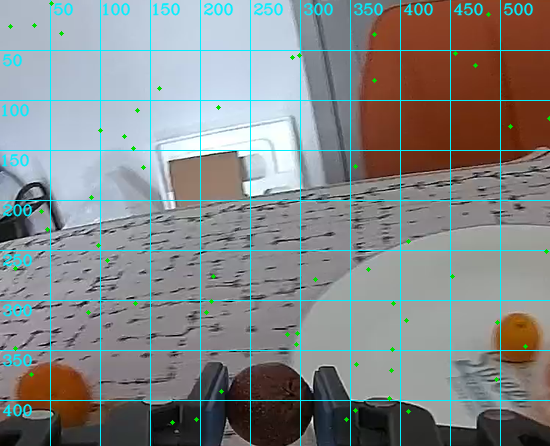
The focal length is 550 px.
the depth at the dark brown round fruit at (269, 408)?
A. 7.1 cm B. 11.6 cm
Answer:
B.
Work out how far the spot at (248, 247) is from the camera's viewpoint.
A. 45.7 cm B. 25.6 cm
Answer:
A.
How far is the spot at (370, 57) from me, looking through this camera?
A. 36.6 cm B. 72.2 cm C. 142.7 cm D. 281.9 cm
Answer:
B.
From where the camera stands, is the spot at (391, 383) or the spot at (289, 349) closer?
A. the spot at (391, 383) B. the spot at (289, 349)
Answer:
A.
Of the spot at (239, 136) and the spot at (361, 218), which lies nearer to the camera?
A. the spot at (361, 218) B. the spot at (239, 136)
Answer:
A.
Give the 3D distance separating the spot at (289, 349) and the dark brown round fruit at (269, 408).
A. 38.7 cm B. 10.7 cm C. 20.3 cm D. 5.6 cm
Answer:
C.
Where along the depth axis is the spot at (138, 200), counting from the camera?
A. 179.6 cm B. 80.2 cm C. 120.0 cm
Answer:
A.
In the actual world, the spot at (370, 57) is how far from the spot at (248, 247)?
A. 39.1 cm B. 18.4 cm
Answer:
A.
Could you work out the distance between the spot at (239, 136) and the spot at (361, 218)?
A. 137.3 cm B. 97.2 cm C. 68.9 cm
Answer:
A.
